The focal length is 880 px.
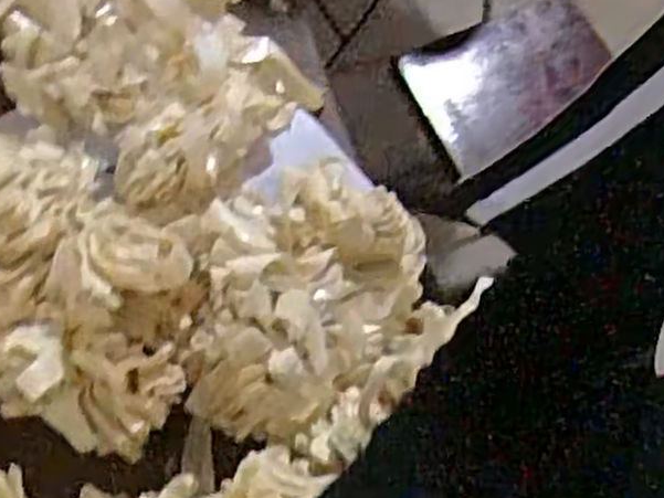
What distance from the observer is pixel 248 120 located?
82.4 cm

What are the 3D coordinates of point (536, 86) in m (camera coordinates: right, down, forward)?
(0.285, -0.226, 1.221)

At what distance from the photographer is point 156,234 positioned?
26.52 inches

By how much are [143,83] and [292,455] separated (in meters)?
0.397

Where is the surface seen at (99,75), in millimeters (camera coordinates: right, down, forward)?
(-225, -168, 843)

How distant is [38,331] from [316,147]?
31.7 cm

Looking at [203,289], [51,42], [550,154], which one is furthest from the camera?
[51,42]

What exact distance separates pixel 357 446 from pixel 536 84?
29.18 inches

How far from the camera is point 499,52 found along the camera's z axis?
1.266 meters

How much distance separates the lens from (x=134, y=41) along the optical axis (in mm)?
845

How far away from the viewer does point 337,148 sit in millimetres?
870

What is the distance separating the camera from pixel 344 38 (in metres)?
1.586

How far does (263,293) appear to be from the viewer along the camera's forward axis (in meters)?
0.680

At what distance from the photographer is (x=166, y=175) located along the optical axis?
2.300 feet

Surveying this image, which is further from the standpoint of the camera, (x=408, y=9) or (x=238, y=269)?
(x=408, y=9)

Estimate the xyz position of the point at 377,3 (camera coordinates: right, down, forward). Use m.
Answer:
(0.080, -0.436, 1.554)

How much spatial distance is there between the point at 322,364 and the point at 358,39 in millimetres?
1029

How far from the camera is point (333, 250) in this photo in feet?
2.362

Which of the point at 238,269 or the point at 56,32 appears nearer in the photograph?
the point at 238,269

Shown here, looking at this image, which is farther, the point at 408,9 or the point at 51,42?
the point at 408,9

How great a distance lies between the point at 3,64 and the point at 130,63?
0.119 metres

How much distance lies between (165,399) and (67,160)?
0.234 m

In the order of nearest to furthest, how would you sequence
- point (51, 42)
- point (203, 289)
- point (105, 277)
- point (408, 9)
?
point (105, 277)
point (203, 289)
point (51, 42)
point (408, 9)
